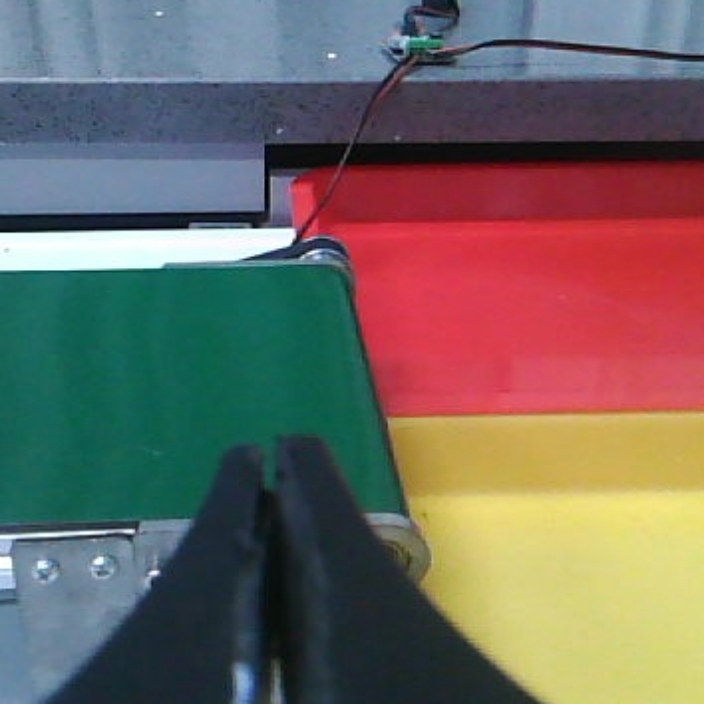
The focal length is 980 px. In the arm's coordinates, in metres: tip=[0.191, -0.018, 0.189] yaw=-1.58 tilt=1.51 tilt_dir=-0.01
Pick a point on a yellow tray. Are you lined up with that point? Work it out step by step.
Yellow tray: at (689, 577)
Spot straight below the gripper: below the picture
Error right in the picture ≈ 0.137 m
Error up in the picture ≈ 0.174 m
Picture right, in the arm's axes = (cos(yaw), sin(yaw)) = (cos(-1.58), sin(-1.58)) = (-0.009, -1.000)
Picture up, in the arm's axes = (-sin(yaw), cos(yaw)) = (1.000, -0.009)
Move = error right × picture right + error up × picture up = 0.137 × (-0.009, -1.000) + 0.174 × (1.000, -0.009) = (0.173, -0.139) m
Goal = tip + move = (0.191, -0.018) + (0.173, -0.139) = (0.364, -0.157) m
Length of the move = √(0.173² + (-0.139)²) = 0.222 m
Lined up (within 0.02 m)? 0.222 ≥ 0.02, so no
